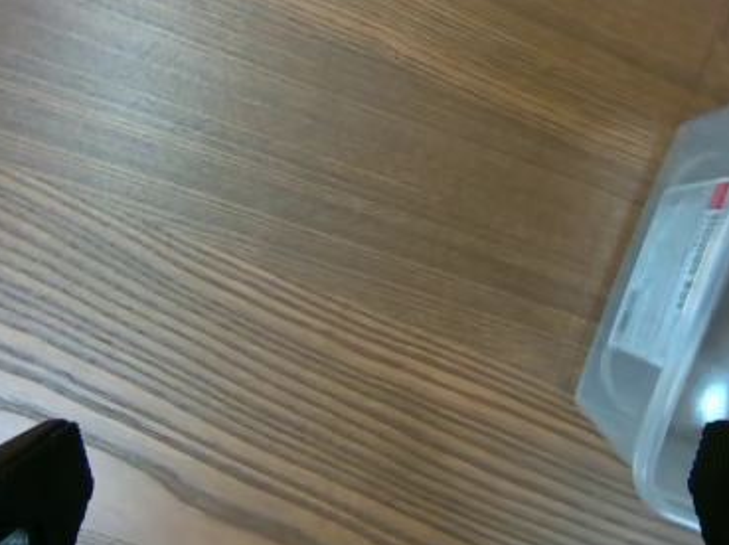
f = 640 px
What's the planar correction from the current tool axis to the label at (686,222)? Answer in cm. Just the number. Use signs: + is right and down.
[12.0, 4.2]
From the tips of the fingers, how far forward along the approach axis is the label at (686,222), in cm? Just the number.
16.7
